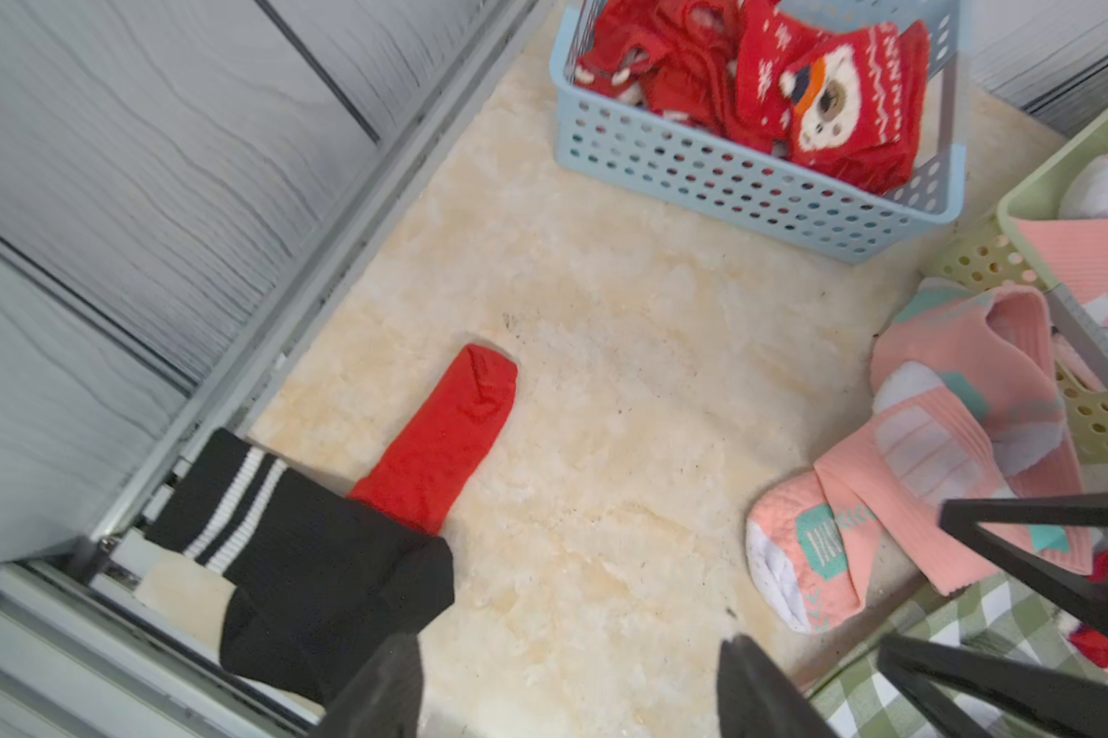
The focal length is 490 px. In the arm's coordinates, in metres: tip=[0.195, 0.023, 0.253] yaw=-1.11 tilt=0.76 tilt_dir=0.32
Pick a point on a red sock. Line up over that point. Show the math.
Red sock: pixel (442, 438)
Spot straight below the gripper: (506, 559)
Error right in the image ≈ -0.044 m
Error up in the image ≈ 0.072 m
Image right, in the arm's axes = (cos(yaw), sin(yaw)) = (cos(-1.11), sin(-1.11)) = (0.445, -0.896)
Image up, in the arm's axes = (-sin(yaw), cos(yaw)) = (0.896, 0.445)
Move = error right * image right + error up * image up = -0.044 * (0.445, -0.896) + 0.072 * (0.896, 0.445) = (0.045, 0.071) m
New position = tip + move = (0.195, 0.023) + (0.045, 0.071) = (0.240, 0.094) m
Distance to move = sqrt(0.045^2 + 0.071^2) = 0.084 m
Lined up before the move (within 0.02 m)? 0.084 >= 0.02, so no
